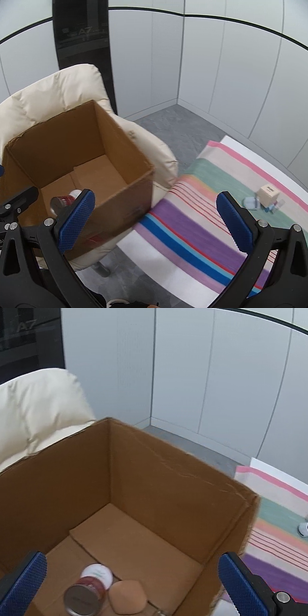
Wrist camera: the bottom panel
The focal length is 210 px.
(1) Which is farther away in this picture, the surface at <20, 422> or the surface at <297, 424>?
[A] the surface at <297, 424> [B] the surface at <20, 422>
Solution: A
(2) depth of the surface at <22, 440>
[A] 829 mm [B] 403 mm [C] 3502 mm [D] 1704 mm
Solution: B
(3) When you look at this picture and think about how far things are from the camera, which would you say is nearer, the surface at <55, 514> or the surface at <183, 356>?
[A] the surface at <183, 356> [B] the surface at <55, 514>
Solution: B
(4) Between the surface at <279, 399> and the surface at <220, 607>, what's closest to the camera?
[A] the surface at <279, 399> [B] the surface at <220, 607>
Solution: B
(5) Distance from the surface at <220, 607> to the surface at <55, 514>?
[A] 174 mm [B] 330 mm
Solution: B
